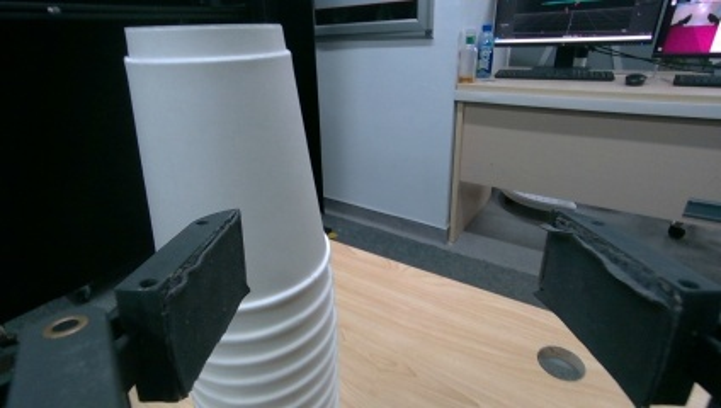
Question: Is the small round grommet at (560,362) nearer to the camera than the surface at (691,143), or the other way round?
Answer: The small round grommet at (560,362) is nearer the lens.

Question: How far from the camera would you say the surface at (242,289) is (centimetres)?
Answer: Maybe 9.9 centimetres.

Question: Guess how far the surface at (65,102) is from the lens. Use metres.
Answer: It's about 1.108 metres away.

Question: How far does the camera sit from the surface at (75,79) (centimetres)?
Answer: 110.9 centimetres, roughly.

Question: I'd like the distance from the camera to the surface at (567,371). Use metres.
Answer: Its depth is about 0.411 metres.

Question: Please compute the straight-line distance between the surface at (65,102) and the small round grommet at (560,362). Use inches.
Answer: Estimated: 55.1 inches.

